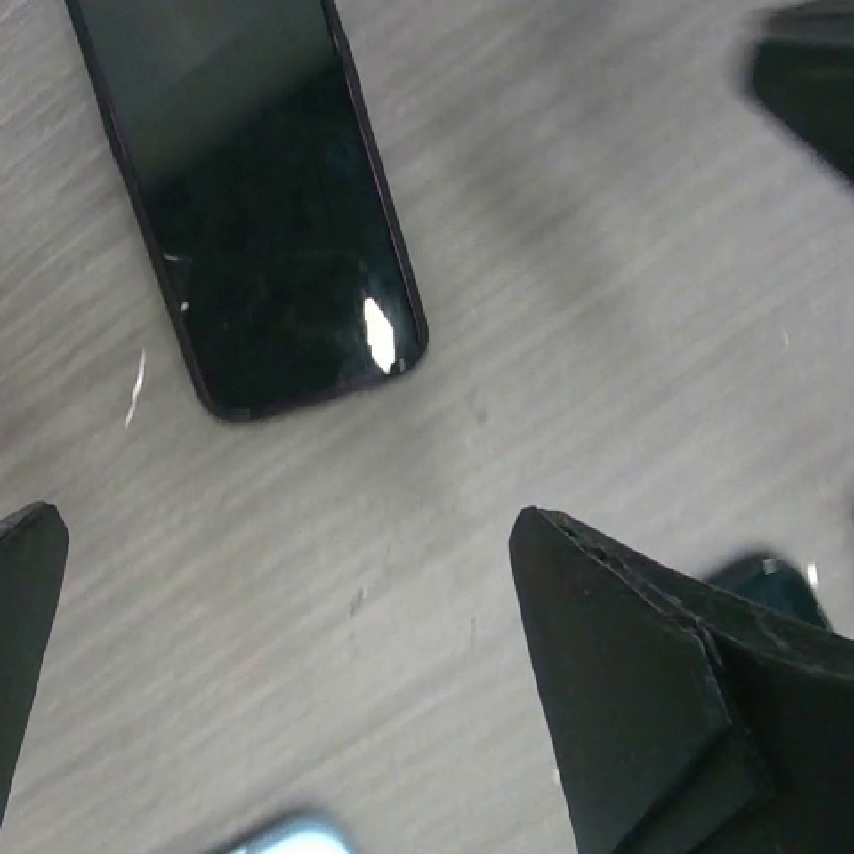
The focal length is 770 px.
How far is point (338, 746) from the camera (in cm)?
27.5
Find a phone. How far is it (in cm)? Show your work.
Location: (223, 75)
Edges: (138, 218), (374, 144)
Apparent size = sqrt((374 - 138)^2 + (218 - 144)^2) = 247 px
Actual size: about 7.5 cm
Distance from the camera = focal length * actual size / apparent size = 770 * 7.5 / 247 = 23.4 cm
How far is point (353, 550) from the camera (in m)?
0.26
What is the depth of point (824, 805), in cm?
6.4
